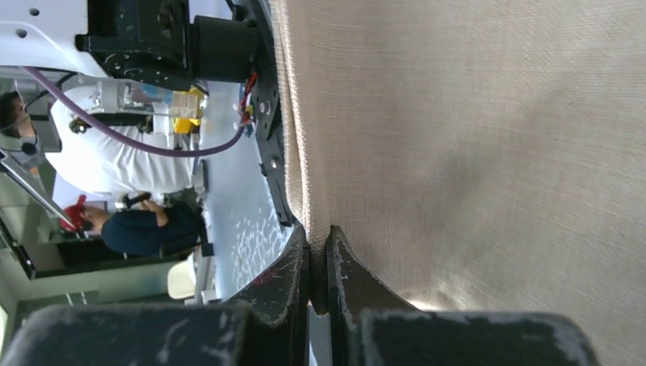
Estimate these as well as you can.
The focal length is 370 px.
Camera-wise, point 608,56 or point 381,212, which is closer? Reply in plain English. I'd say point 608,56.
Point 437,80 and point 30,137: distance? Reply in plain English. About 0.843 metres apart.
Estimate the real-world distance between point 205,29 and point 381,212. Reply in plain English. Best guess: 0.281 metres.
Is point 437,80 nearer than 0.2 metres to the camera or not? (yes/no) yes
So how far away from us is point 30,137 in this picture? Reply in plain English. Somewhere near 0.723 metres.
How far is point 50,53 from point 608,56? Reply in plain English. The distance is about 0.370 metres.
